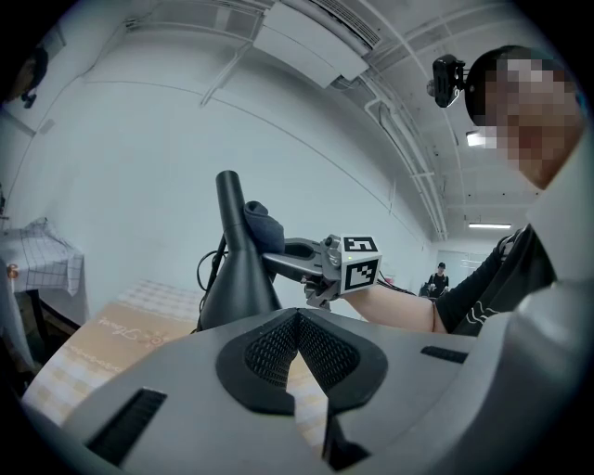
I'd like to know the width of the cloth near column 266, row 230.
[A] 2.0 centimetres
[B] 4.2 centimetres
B
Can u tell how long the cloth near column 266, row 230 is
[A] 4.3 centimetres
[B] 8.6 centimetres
B
